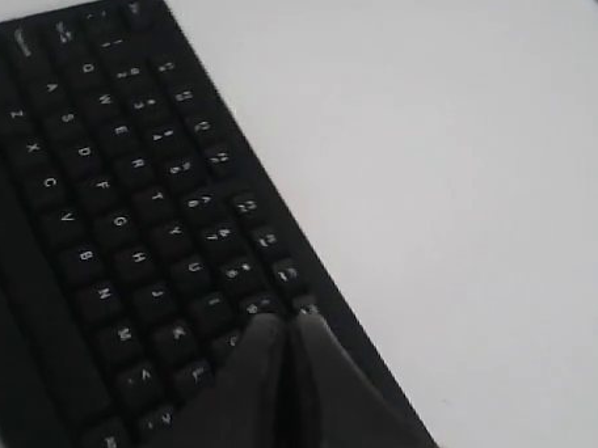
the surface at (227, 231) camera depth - 284 millimetres.
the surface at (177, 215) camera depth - 282 millimetres.
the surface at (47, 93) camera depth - 290 millimetres.
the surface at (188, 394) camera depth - 251 millimetres.
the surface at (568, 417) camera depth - 329 millimetres.
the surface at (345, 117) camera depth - 363 millimetres.
